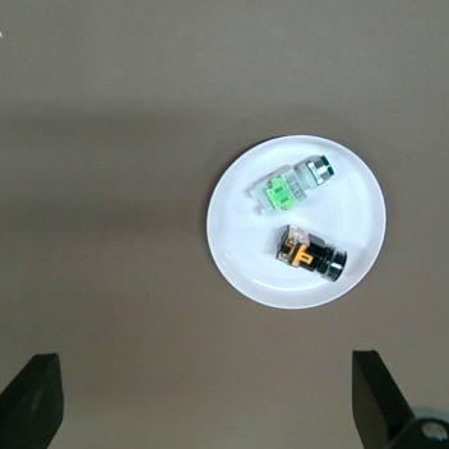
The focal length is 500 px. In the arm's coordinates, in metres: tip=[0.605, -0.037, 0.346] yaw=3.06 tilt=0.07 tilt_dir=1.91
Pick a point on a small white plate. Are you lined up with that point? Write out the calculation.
Small white plate: pixel (345, 211)
Going straight down, the gripper lands at: (214, 177)
Gap right in the picture ≈ 0.135 m
Gap up in the picture ≈ -0.037 m
Picture right, in the arm's axes = (cos(yaw), sin(yaw)) = (cos(3.06), sin(3.06)) = (-0.997, 0.082)
Picture up, in the arm's axes = (-sin(yaw), cos(yaw)) = (-0.082, -0.997)
Move = gap right · picture right + gap up · picture up = 0.135 · (-0.997, 0.082) + (-0.037) · (-0.082, -0.997) = (-0.132, 0.048) m
New position = tip + move = (0.605, -0.037) + (-0.132, 0.048) = (0.473, 0.011) m
Length of the move = √((-0.132)² + 0.048²) = 0.140 m
Lined up (within 0.02 m)? 0.140 ≥ 0.02, so no
